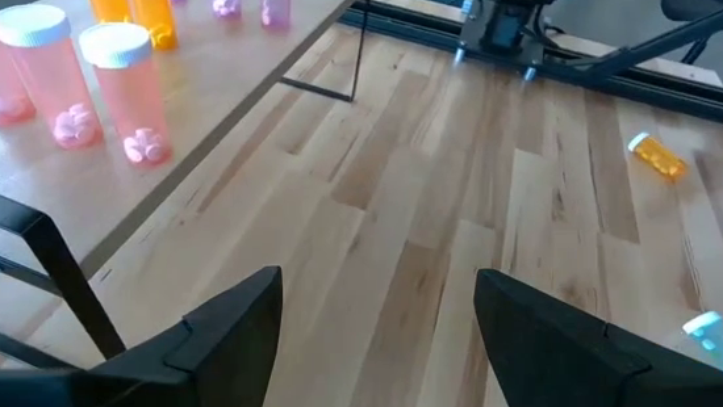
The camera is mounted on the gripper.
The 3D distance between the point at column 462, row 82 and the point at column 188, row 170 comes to 18.6 inches.
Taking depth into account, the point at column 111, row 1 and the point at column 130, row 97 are 5.1 inches apart.
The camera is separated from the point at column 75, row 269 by 6.2 inches.
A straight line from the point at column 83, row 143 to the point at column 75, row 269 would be 3.2 inches long.
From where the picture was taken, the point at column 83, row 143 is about 8.2 inches away.
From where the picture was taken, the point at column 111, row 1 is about 10.5 inches away.
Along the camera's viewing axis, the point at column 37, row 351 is 10.9 inches out.
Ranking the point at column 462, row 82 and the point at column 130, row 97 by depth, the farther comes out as the point at column 462, row 82.
